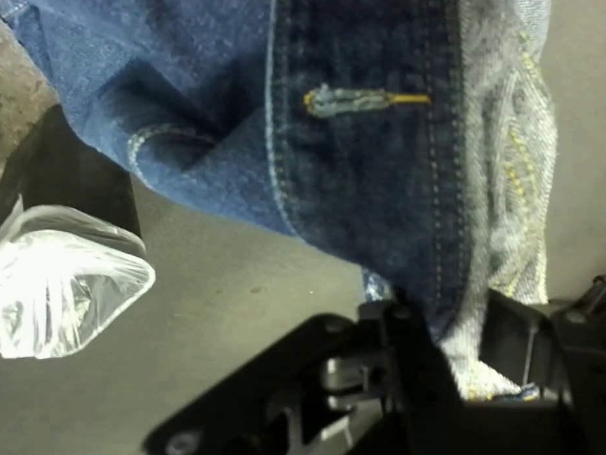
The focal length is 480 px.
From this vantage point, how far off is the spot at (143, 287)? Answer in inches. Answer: 43.7 in
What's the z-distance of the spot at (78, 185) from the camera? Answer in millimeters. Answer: 1055 mm
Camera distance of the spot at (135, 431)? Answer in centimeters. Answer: 274.6 cm
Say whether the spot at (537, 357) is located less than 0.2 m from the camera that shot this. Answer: Yes
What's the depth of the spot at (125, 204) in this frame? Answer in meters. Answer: 1.164 m
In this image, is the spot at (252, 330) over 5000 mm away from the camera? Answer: No
